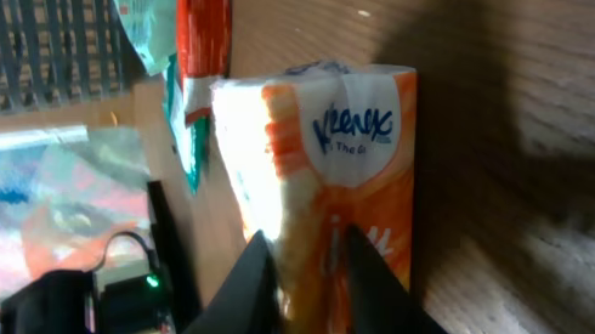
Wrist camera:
Are the gripper fingertips closer than 0.02 meters to the packet at (317, 123)? -> No.
